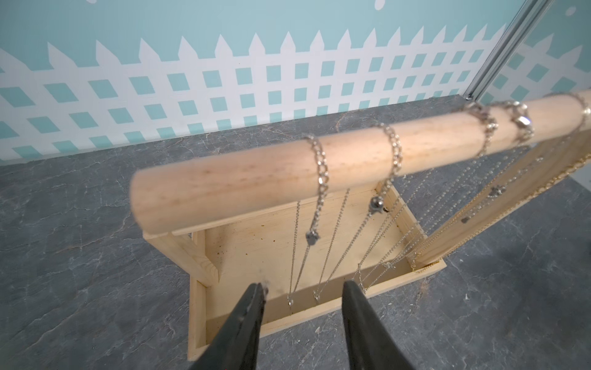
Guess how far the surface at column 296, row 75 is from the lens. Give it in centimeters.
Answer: 44.1
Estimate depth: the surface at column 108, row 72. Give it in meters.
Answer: 0.344
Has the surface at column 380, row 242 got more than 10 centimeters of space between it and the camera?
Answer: yes
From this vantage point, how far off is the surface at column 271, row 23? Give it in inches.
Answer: 14.3
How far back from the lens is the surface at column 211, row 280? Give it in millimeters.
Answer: 247
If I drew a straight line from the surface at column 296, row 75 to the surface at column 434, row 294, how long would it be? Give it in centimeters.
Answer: 43.0
